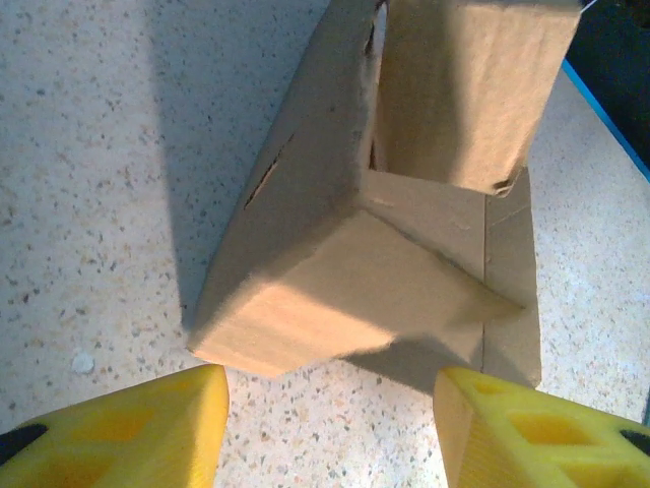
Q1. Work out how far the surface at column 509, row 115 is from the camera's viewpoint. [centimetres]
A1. 8.3 centimetres

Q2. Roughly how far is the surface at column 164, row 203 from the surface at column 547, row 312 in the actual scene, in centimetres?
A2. 28.7 centimetres

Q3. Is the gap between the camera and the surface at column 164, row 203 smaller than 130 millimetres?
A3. No

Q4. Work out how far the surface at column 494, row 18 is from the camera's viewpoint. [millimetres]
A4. 74 millimetres

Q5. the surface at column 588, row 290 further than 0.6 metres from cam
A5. No

